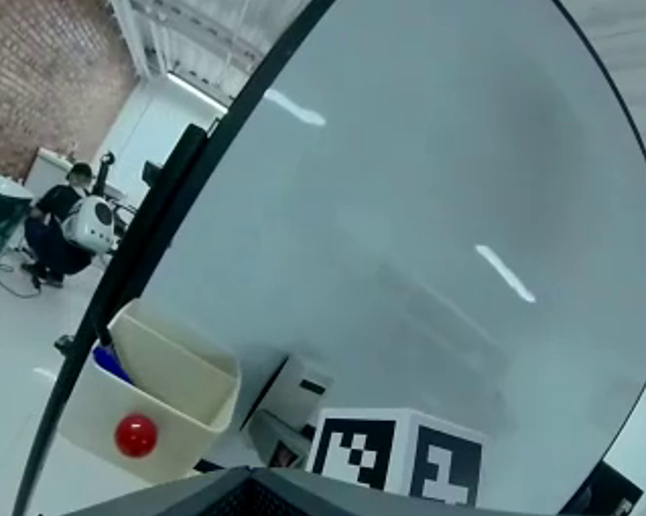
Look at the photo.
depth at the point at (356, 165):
320 millimeters
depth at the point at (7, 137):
1786 millimeters
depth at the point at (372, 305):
346 millimeters
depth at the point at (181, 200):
266 millimeters
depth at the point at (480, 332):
400 millimeters
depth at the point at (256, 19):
2600 millimeters
